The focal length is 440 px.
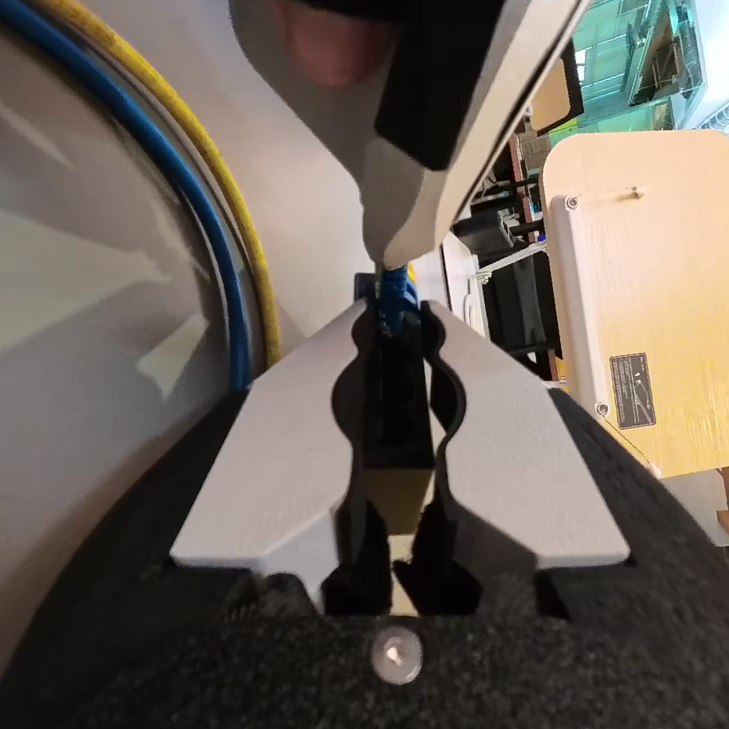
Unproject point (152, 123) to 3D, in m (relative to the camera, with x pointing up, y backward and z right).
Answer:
(0.073, -0.137, -0.063)

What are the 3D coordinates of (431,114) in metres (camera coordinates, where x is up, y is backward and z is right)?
(0.039, -0.066, 0.011)

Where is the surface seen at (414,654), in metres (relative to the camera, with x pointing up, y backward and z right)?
(-0.033, -0.052, 0.006)

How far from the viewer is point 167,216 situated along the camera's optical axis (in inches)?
5.83

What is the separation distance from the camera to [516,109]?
0.10 meters

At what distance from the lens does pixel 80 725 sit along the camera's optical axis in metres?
0.05

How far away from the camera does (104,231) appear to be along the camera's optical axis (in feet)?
0.42

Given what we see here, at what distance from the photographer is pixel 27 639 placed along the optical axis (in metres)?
0.06

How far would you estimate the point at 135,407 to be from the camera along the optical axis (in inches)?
5.11

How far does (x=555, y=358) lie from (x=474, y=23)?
2.33m

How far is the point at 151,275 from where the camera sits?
0.14 metres

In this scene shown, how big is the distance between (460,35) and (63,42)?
11.3cm

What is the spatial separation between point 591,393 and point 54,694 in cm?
40.7

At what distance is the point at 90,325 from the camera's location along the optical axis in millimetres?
122

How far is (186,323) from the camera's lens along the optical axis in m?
0.15
